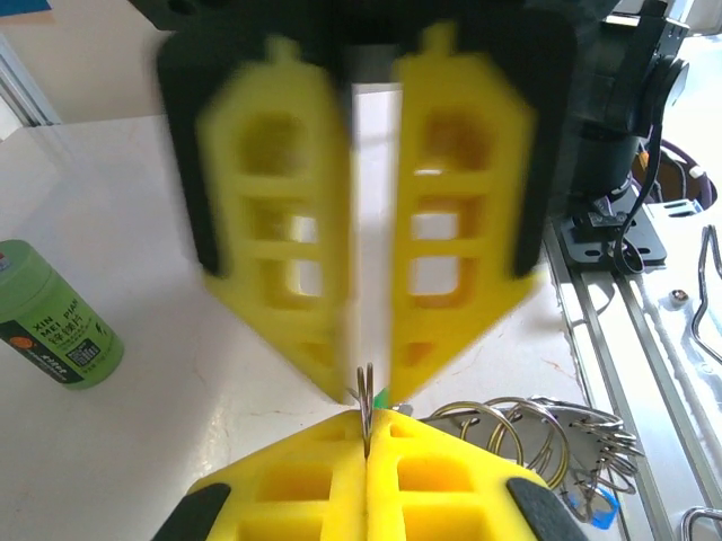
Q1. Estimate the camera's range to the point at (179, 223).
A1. 17.5 inches.

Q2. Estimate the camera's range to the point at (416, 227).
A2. 2.9 inches.

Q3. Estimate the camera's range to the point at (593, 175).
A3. 13.6 inches.

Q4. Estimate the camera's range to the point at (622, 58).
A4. 10.7 inches.

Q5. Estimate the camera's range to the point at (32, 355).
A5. 11.3 inches.

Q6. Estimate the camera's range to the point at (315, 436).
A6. 3.1 inches.

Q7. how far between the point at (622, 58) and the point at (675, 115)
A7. 9.6 inches.

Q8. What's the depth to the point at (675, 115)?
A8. 17.8 inches.

